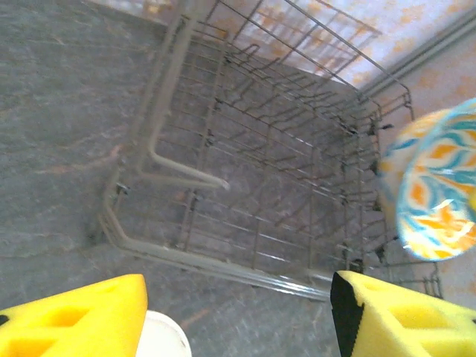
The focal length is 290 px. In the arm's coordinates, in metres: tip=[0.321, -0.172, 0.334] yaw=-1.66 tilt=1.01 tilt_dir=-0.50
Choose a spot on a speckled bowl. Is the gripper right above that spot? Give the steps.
Speckled bowl: pixel (435, 216)
Where the gripper would land: (93, 307)
Error right in the picture ~ 0.156 m
Error up in the picture ~ 0.051 m
Picture right, in the arm's axes = (cos(yaw), sin(yaw)) = (cos(-1.66), sin(-1.66)) = (-0.089, -0.996)
Picture up, in the arm's axes = (-sin(yaw), cos(yaw)) = (0.996, -0.089)
Move = error right * picture right + error up * picture up = 0.156 * (-0.089, -0.996) + 0.051 * (0.996, -0.089) = (0.037, -0.160) m
Target = tip + move = (0.321, -0.172) + (0.037, -0.160) = (0.358, -0.332) m
Distance to move = sqrt(0.037**2 + (-0.160)**2) = 0.164 m
Lined up (within 0.02 m)? 0.164 >= 0.02, so no
